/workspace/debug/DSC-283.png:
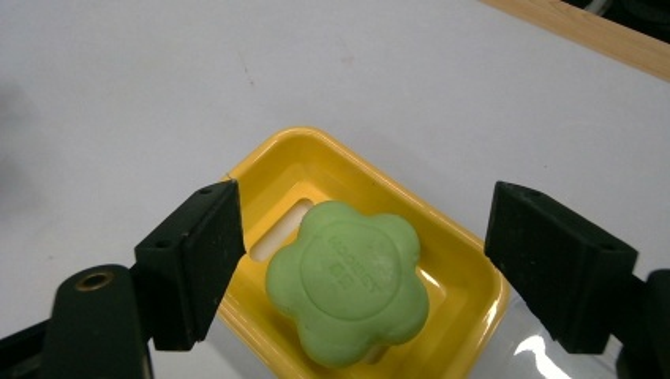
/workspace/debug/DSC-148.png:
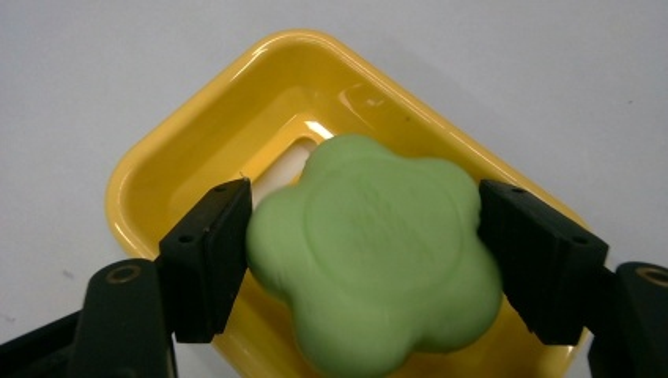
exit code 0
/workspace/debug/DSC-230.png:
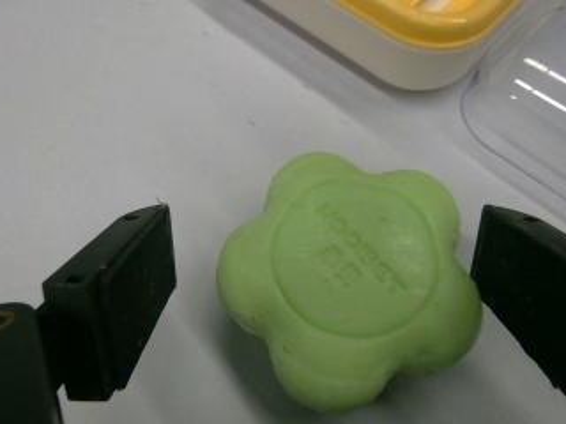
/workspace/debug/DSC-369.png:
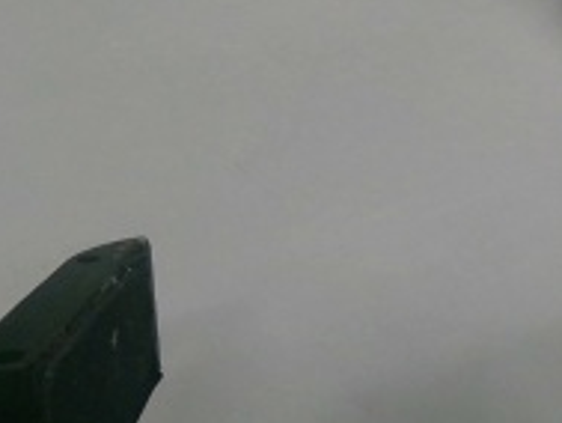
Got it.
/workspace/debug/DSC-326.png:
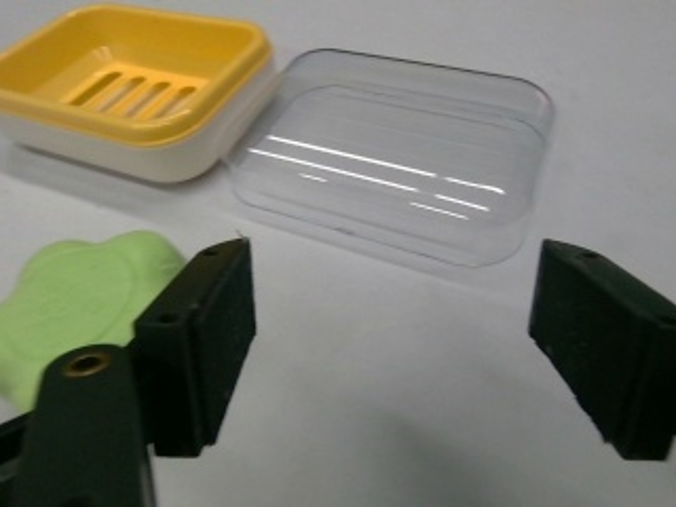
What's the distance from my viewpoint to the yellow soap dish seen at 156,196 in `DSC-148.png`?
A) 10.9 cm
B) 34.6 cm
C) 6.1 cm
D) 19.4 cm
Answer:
A
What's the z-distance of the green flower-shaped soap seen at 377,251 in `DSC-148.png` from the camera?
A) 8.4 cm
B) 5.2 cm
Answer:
A
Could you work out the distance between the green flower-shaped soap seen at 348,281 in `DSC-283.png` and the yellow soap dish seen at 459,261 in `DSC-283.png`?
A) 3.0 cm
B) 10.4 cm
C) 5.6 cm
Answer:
C
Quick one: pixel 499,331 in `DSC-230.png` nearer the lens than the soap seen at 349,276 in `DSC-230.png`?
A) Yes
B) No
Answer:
B
